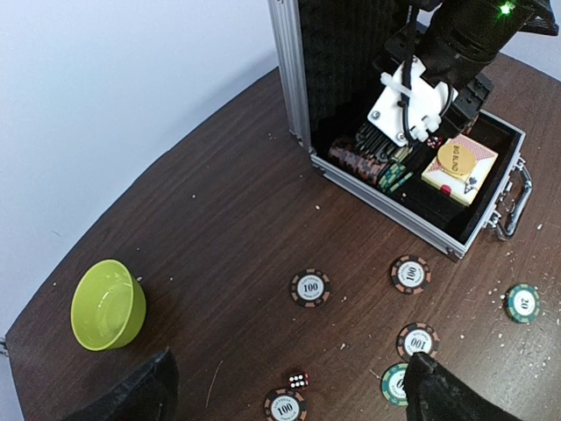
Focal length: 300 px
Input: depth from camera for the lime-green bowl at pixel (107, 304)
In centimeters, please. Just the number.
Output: 33.2
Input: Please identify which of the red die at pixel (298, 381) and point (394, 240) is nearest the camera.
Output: red die at pixel (298, 381)
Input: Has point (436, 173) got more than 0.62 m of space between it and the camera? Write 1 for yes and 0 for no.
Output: 0
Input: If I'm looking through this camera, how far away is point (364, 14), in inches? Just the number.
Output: 9.9
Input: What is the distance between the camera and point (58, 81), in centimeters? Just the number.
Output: 29.5
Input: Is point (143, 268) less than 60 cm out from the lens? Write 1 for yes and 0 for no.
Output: 1
